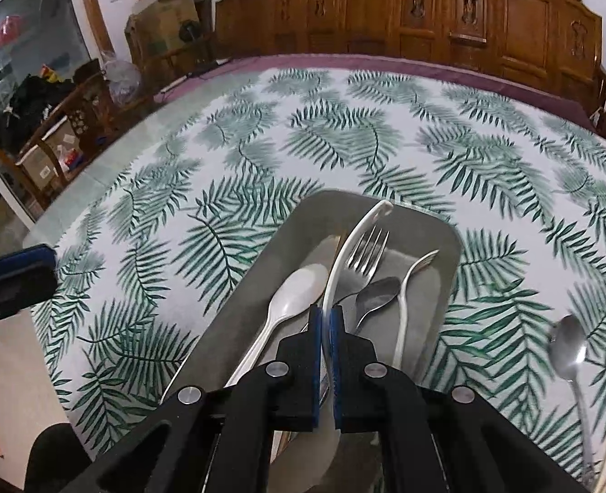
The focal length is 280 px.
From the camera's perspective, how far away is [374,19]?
917 mm

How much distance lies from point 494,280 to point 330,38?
1371mm

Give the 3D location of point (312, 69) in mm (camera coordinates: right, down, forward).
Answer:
(17, -449, 613)

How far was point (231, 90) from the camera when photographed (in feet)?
2.029

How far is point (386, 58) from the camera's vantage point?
96.1 centimetres

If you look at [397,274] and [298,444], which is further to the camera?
[397,274]

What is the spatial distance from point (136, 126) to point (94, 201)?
0.350m

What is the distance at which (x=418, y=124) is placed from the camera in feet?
1.183

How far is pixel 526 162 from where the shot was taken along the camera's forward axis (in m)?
0.275

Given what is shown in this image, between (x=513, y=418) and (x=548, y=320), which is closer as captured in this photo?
(x=513, y=418)

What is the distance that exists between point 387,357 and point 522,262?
6.01 inches

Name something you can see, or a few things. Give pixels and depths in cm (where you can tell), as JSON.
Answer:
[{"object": "white ladle", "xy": [340, 262]}, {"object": "small metal spoon", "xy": [376, 294], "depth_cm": 20.4}, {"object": "leaf-print tablecloth", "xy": [235, 157], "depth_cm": 38.1}, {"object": "white spoon", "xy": [297, 289], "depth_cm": 20.9}, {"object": "metal tray", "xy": [444, 248], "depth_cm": 18.3}]

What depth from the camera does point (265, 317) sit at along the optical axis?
0.691ft

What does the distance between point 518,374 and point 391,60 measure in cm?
119.4

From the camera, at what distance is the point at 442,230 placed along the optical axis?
0.578ft

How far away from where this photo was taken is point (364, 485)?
0.125m

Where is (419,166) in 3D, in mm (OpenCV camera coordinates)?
(134, -93, 298)

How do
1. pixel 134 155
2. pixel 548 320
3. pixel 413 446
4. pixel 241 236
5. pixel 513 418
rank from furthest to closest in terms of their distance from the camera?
pixel 134 155 > pixel 241 236 > pixel 548 320 > pixel 513 418 > pixel 413 446
